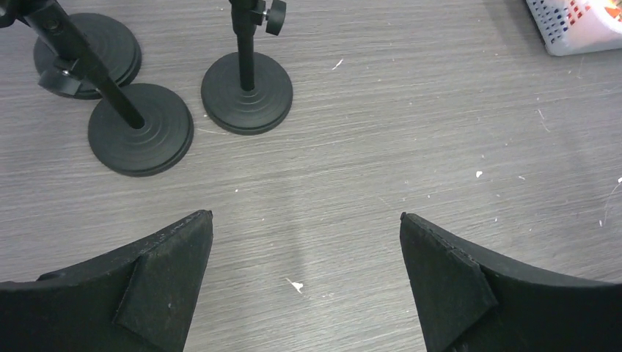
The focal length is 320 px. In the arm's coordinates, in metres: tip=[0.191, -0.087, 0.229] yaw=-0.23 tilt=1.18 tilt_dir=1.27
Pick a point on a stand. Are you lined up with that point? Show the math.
Stand: pixel (247, 98)
Spot straight below the gripper: (276, 251)
Gap right in the picture ≈ -0.041 m
Gap up in the picture ≈ 0.176 m
Picture right, in the arm's axes = (cos(yaw), sin(yaw)) = (cos(-0.23), sin(-0.23)) = (0.974, -0.228)
Picture up, in the arm's axes = (-sin(yaw), cos(yaw)) = (0.228, 0.974)
Move = gap right × picture right + gap up × picture up = -0.041 × (0.974, -0.228) + 0.176 × (0.228, 0.974) = (0.000, 0.181) m
Goal = tip + move = (0.191, -0.087) + (0.000, 0.181) = (0.191, 0.094) m
Distance to move = √(0.000² + 0.181²) = 0.181 m
Lined up (within 0.02 m)? 0.181 ≥ 0.02, so no
